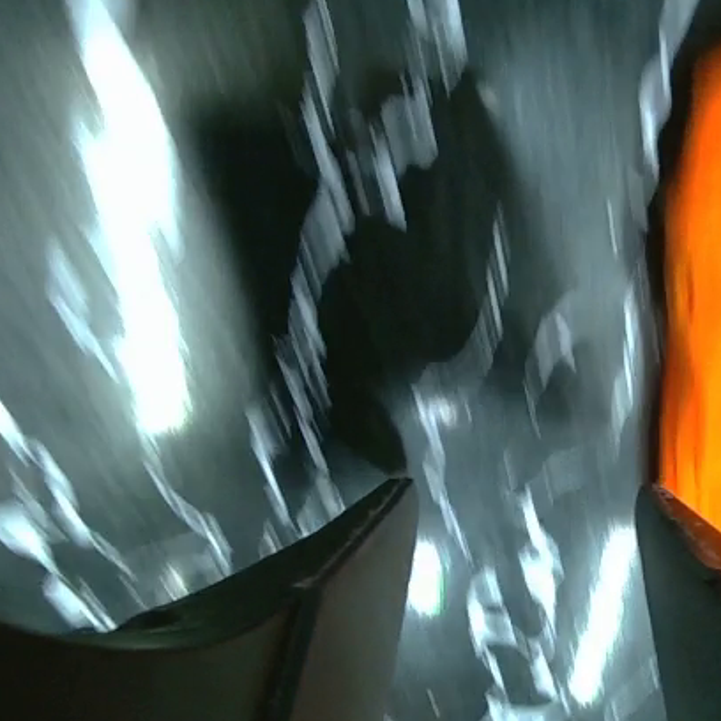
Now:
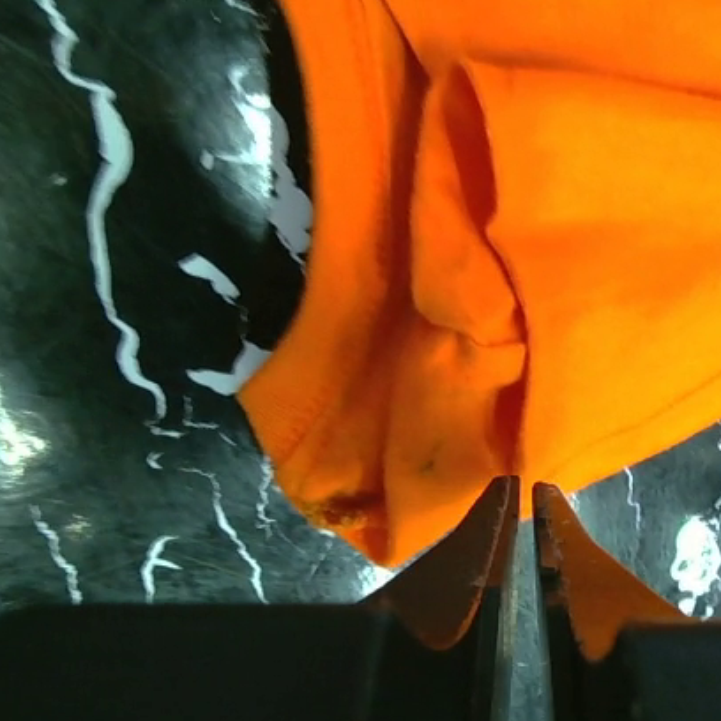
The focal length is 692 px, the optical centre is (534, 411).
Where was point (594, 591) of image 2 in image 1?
on the gripper
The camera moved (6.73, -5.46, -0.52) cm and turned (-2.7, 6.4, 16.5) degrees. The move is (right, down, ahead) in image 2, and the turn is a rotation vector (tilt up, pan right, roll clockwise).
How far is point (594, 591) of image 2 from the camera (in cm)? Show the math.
Match in image 1: it moves with the camera, so can't triangulate
Depth by eye ≈ 8.9 cm
